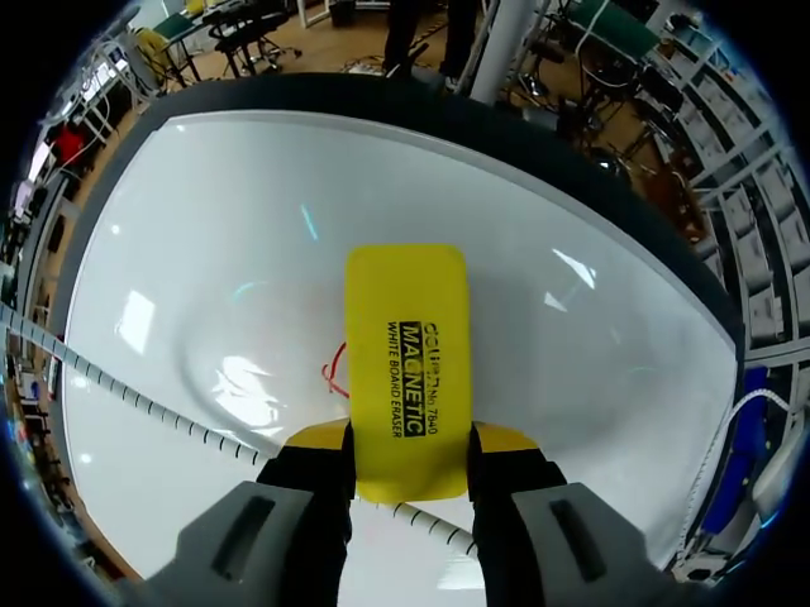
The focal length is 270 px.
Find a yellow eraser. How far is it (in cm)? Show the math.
Location: (406, 290)
Opposite edges: (348, 375), (470, 371)
Size in pixels = sqrt((470 - 348)^2 + (375 - 371)^2) = 122 px
Actual size ≈ 4.3 cm
Depth = focal length * actual size / size in pixels = 270 * 4.3 / 122 = 9.5 cm
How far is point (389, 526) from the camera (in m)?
0.110
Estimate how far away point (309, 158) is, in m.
0.147
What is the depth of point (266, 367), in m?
0.122
